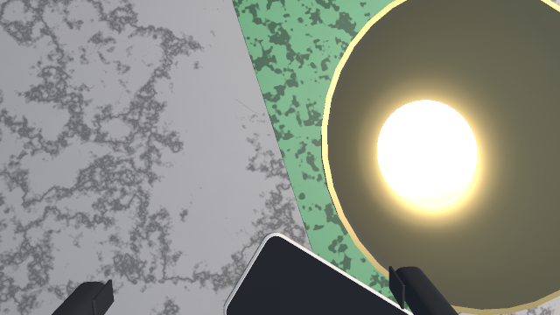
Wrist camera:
Operator: What is the depth value of the surface at column 454, row 258?
(1) 52.0 centimetres
(2) 27.0 centimetres
Robot: (2)
Operator: How far is the bowl at column 452, row 148 from where the picture was taken?
(1) 52.2 centimetres
(2) 30.0 centimetres
(3) 17.2 centimetres
(4) 9.9 centimetres
Robot: (2)
Operator: Is the surface at column 343, row 165 more distant from the camera than 10 centimetres?
(1) Yes
(2) No
Robot: (1)
Operator: I'm wondering how far the bowl at column 452, row 148 is from the surface at column 450, row 87.
(1) 2.4 centimetres
(2) 4.5 centimetres
(3) 1.2 centimetres
(4) 8.6 centimetres
Robot: (2)
Operator: What's the camera depth reading for the surface at column 450, row 87?
(1) 12.8 centimetres
(2) 29.9 centimetres
(3) 19.6 centimetres
(4) 8.4 centimetres
Robot: (2)
Operator: What's the distance between the surface at column 31, row 261 and the surface at column 150, row 289?
(1) 7.8 centimetres
(2) 12.6 centimetres
(3) 4.8 centimetres
Robot: (1)
Operator: how about the surface at column 67, row 100, is it farther than 40 centimetres from the camera
(1) Yes
(2) No
Robot: (2)
